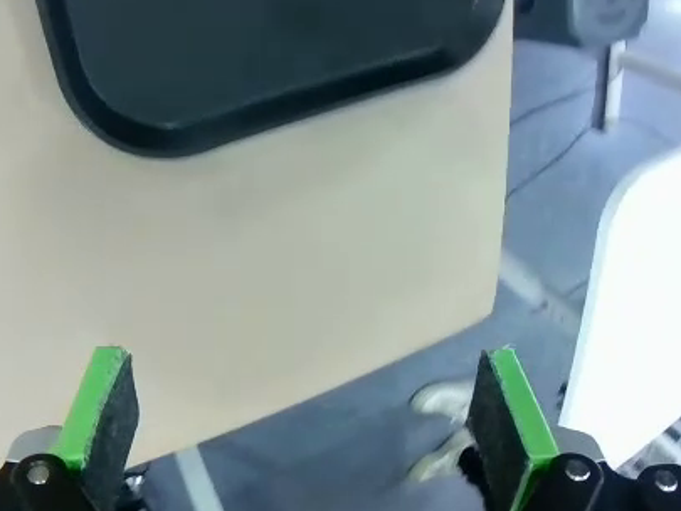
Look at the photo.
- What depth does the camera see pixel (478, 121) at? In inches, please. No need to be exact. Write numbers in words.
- sixteen inches
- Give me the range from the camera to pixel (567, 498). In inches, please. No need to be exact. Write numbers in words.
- three inches
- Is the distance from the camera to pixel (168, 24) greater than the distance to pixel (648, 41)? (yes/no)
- no
